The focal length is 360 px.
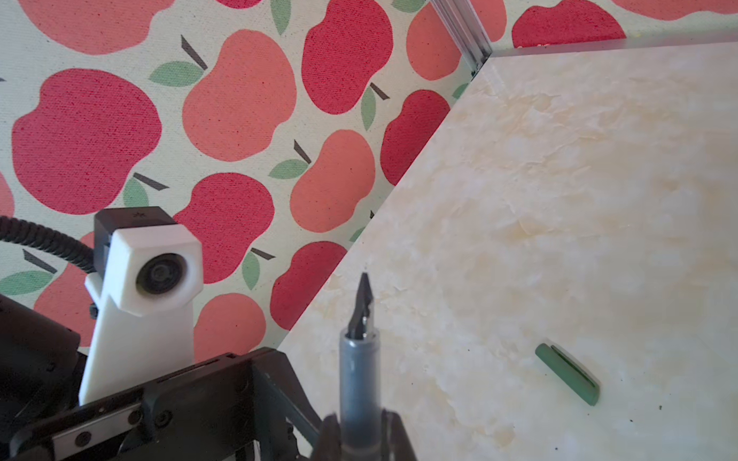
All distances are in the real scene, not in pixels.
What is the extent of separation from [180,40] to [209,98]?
7.5 cm

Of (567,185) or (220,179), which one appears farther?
(220,179)

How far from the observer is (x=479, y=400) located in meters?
0.358

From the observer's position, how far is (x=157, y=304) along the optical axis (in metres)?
0.150

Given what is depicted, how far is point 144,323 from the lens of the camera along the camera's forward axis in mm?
159

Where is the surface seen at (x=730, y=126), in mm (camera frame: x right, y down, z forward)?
(331, -90, 337)

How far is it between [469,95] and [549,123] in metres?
0.182

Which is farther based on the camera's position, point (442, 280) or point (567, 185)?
point (442, 280)

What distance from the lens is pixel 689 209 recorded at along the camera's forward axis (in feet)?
1.062

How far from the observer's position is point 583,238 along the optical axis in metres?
0.373

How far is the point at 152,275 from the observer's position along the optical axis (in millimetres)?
151

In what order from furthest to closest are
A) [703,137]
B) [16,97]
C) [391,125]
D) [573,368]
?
1. [391,125]
2. [16,97]
3. [703,137]
4. [573,368]

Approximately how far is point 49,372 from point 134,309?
6.8cm

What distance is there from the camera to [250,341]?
2.191 feet

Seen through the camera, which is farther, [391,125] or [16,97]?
[391,125]

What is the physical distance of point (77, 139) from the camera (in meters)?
0.452

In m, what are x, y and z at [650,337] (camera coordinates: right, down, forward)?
(0.227, 0.081, 0.296)

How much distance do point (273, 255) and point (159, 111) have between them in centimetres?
27.4

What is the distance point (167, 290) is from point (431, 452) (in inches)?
12.46

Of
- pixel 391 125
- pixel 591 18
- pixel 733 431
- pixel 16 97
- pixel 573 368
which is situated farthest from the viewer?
pixel 391 125

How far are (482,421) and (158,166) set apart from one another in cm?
51.2

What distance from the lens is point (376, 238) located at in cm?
59.7

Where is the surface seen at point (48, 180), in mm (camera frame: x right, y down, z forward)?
(-416, -61, 452)
